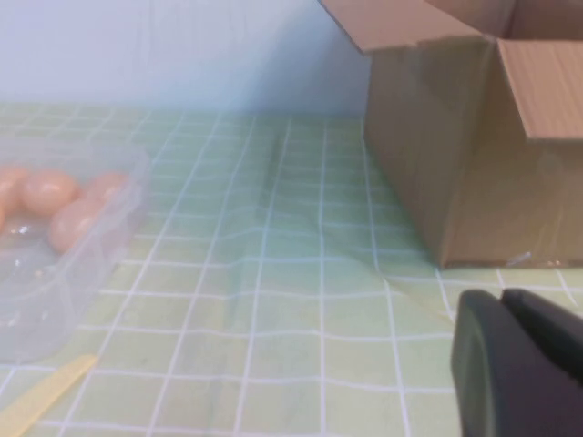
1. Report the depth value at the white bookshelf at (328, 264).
I don't see any white bookshelf in this image.
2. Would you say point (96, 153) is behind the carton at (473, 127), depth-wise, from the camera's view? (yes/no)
yes
